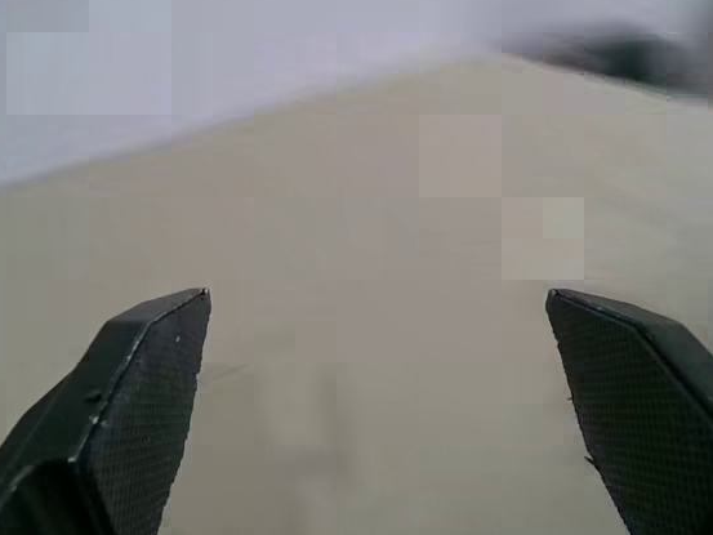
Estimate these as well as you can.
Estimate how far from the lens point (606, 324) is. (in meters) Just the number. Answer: 0.084
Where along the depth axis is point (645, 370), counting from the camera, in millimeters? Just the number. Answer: 74
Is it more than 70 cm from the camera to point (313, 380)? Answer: No.
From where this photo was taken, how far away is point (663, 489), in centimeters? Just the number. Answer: 7.2
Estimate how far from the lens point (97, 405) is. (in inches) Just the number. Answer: 2.4
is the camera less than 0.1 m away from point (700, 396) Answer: Yes.
